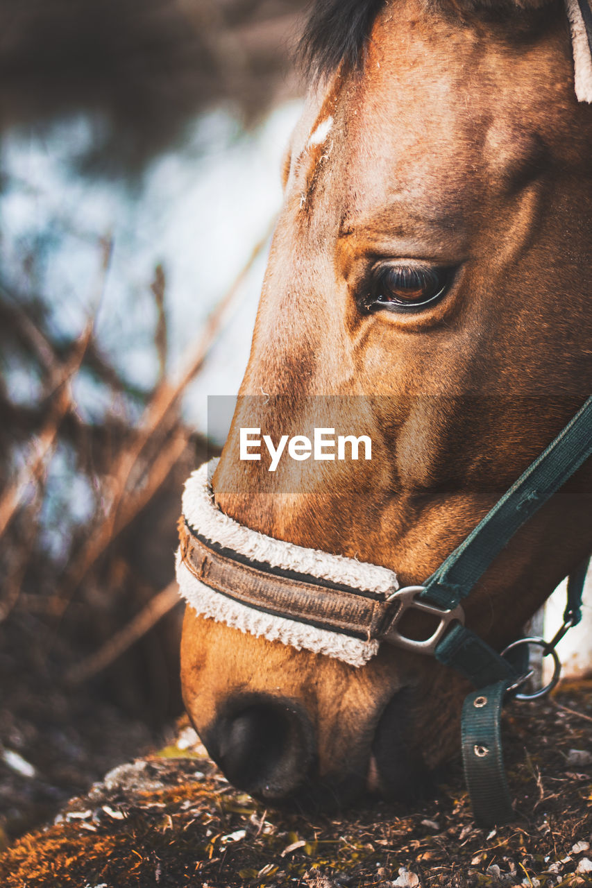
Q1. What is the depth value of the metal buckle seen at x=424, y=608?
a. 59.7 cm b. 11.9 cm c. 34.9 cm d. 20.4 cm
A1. a

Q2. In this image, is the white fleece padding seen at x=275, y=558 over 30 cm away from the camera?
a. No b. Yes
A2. b

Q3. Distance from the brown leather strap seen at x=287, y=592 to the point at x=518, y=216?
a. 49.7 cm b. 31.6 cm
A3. b

